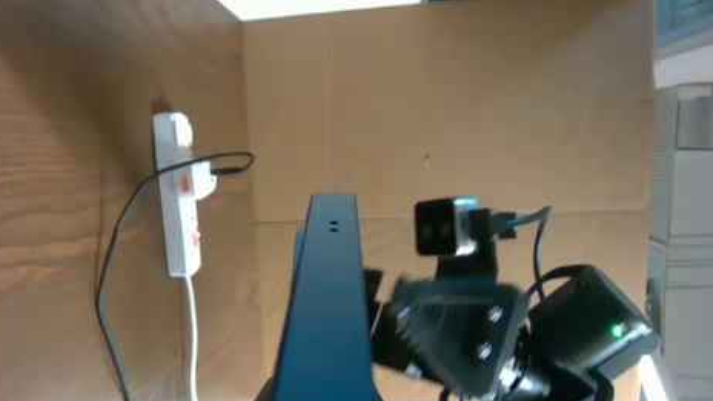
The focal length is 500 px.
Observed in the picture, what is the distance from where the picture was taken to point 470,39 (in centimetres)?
97.8

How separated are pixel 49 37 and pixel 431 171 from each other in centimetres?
71.5

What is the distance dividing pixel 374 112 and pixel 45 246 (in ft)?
2.31

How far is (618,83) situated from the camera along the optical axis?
95.8cm

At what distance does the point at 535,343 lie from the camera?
0.36 m

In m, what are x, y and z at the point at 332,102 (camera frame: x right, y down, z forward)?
(-0.050, -0.196, 1.010)

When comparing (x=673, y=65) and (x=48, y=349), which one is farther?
(x=673, y=65)

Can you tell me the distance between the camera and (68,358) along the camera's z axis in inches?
16.35

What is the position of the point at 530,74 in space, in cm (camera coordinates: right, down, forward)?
(32.6, -23.6, 97.1)

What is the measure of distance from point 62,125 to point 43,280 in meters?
0.14

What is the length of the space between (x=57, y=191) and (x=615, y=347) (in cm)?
45.6

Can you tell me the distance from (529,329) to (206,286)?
538mm

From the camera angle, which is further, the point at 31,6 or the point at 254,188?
the point at 254,188

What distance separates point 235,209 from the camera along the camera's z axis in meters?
0.93

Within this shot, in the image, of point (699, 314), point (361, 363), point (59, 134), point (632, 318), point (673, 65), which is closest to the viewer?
point (361, 363)

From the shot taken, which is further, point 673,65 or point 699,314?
point 699,314

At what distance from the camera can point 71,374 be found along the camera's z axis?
419 millimetres

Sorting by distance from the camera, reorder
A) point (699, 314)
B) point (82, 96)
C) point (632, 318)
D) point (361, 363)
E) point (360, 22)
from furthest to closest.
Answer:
point (699, 314), point (360, 22), point (82, 96), point (632, 318), point (361, 363)

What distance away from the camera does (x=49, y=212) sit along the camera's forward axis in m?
0.41

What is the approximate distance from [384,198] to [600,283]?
677 millimetres

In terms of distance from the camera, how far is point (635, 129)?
95.9 cm

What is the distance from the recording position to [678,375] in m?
3.07

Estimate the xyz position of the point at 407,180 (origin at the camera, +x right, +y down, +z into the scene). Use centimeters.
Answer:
(10.0, -3.8, 100.4)
